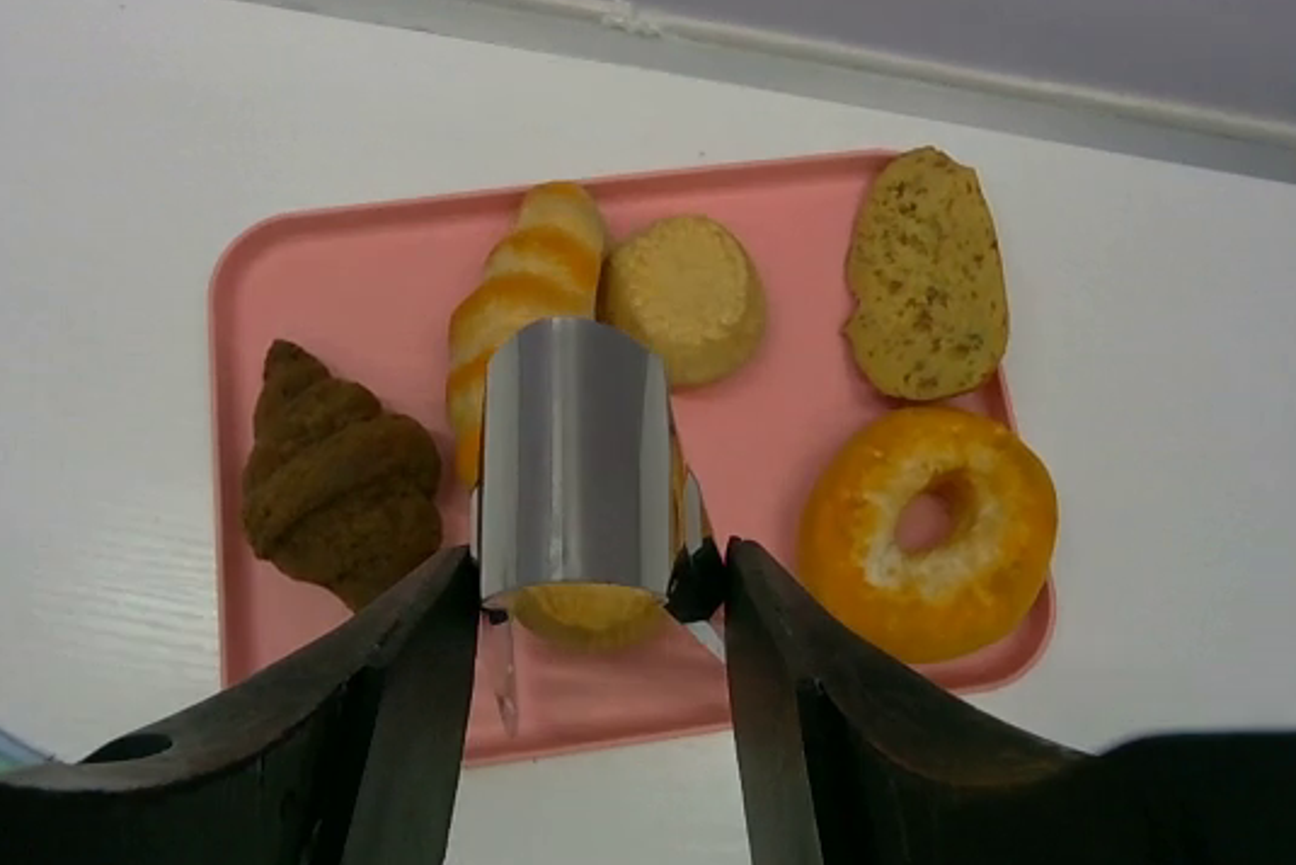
If the robot picked up the bread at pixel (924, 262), it would carry it to the pink tray at pixel (364, 284) by moving it to the left in the frame.
Moving the pink tray at pixel (364, 284) over to the orange donut requires a horizontal shift in the frame to the right.
The orange donut is the target; the vertical direction the bread needs to travel in the image is down.
